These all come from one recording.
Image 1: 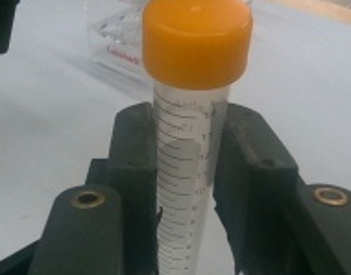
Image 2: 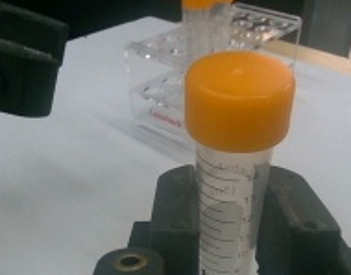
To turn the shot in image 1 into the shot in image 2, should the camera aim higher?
Yes.
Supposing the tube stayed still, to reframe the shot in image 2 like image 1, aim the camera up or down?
Down.
